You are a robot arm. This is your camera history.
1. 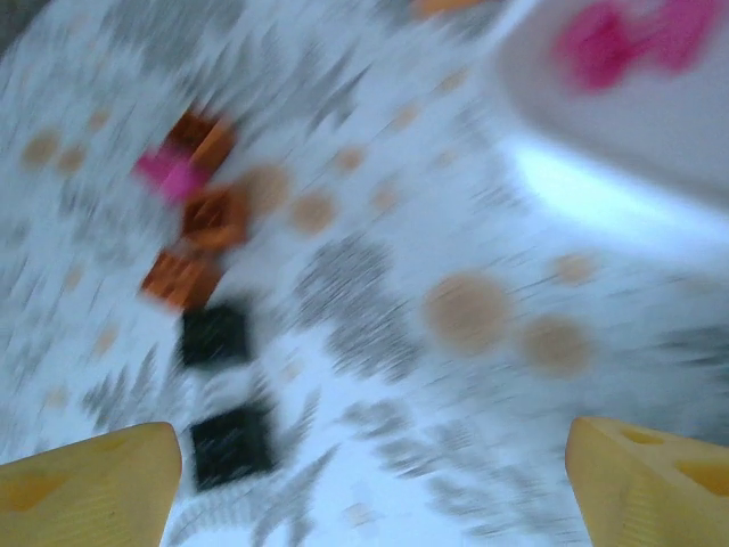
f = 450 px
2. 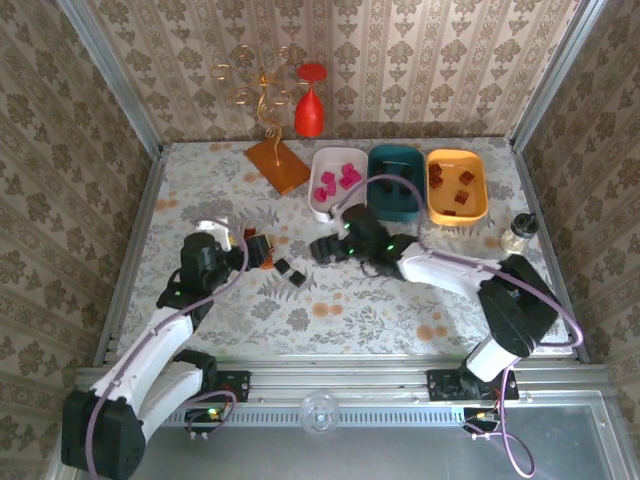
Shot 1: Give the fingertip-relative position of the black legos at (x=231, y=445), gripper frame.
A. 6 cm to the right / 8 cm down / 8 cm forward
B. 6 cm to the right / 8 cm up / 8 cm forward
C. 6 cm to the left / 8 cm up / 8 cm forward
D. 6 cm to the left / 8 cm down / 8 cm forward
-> D
